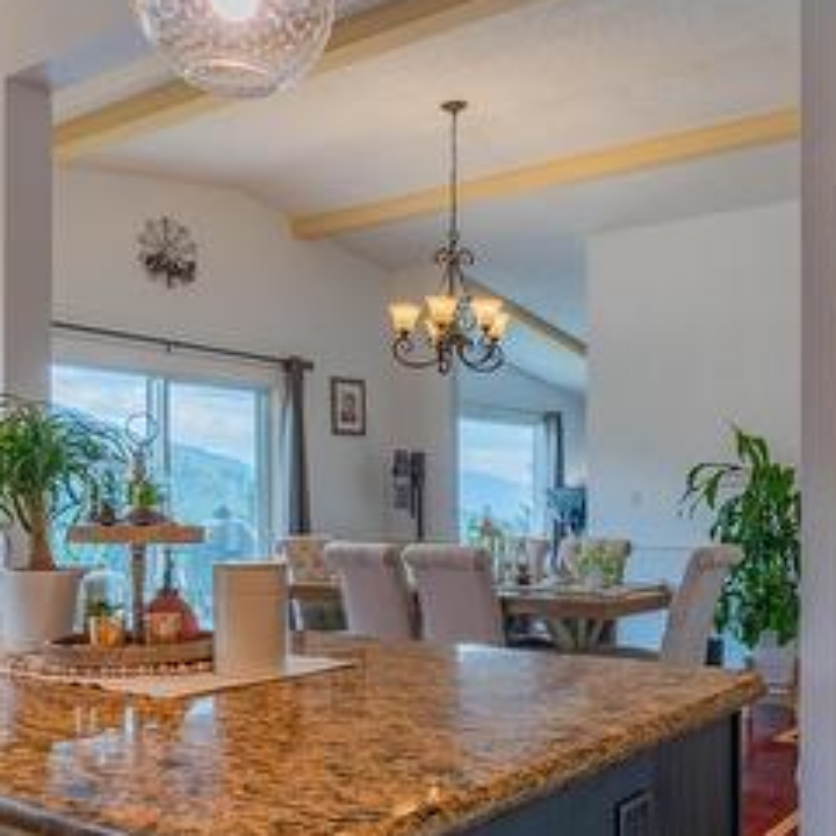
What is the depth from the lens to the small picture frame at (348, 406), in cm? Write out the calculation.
Edges: (347, 376), (347, 436)
Actual span across the line of sight ≈ 40.3 cm
Span in pixels = 436 − 376 = 60 px
Focal length ≈ 1020 px
Distance from the camera = focal length × actual span / span in pixels = 1020 × 40.3 / 60 = 685.1 cm
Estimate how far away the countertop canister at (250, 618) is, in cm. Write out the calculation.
Edges: (250, 561), (250, 676)
Actual span across the line of sight ≈ 15.8 cm
Span in pixels = 676 − 561 = 115 px
Distance from the camera = focal length × actual span / span in pixels = 1020 × 15.8 / 115 = 140.1 cm
